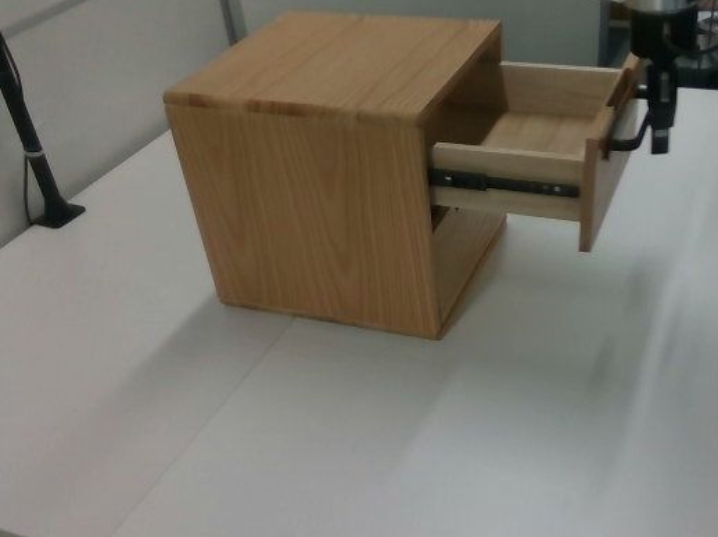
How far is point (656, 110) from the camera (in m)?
0.971
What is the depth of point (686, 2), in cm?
91.5
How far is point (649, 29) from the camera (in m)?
0.943
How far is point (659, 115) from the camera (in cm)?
98.2
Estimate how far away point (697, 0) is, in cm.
92.2
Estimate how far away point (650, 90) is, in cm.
99.7
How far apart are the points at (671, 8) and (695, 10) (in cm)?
5.2
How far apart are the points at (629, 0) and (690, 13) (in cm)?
7.1
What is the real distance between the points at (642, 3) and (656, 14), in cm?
2.2
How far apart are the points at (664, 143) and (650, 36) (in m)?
0.142
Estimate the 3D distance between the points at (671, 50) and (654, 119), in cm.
8.1
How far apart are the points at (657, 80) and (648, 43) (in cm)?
4.3
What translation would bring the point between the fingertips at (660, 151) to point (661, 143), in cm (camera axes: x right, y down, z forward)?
-0.3, -0.7, -2.0
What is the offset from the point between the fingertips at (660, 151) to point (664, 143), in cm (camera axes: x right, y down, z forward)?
0.0, -0.6, -2.1
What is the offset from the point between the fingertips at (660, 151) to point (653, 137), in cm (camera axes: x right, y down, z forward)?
-1.2, -1.4, -1.5
